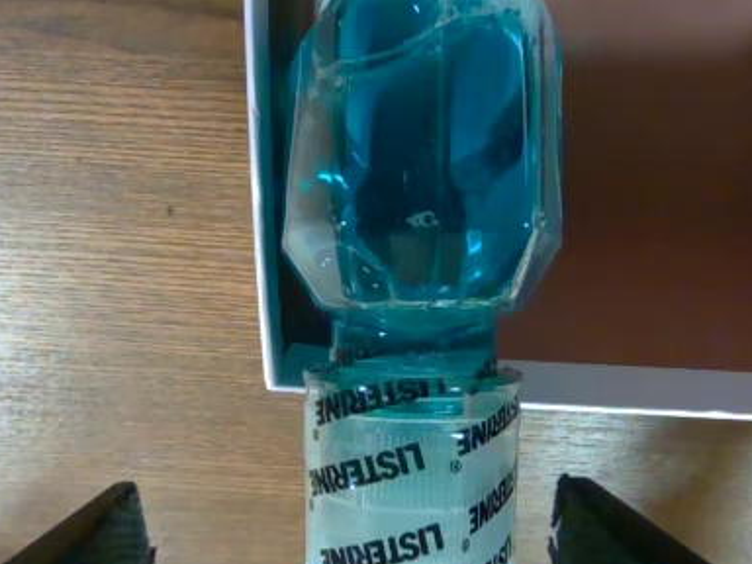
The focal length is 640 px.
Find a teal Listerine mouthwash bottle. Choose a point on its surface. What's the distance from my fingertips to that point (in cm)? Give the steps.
Where the fingertips would meet: at (351, 514), depth ≈ 9.5 cm
Teal Listerine mouthwash bottle: at (423, 179), depth ≈ 7.8 cm
Forward = object depth − fingertip depth = 7.8 − 9.5 = -1.7 cm
Right of the fingertips ≈ 0.9 cm
Down from the fingertips ≈ -4.7 cm
Distance = √(forward² + right² + down²) = √((-1.7)² + 0.9² + (-4.7)²) = 5.1 cm
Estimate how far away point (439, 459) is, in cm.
8.0
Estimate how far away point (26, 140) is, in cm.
18.9
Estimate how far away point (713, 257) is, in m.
0.184
